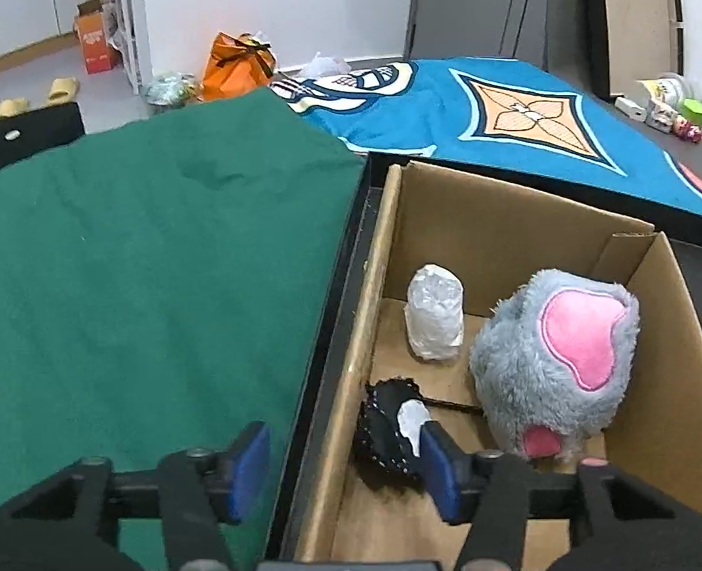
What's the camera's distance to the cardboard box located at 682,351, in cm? Depth: 18 cm.
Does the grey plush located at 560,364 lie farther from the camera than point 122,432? no
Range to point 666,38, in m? It's roughly 0.74 m from the lens.
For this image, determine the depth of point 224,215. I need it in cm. It's 36 cm away.
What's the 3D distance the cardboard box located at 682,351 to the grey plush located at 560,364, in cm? roughly 6 cm
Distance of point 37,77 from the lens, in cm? It's 160 cm away.
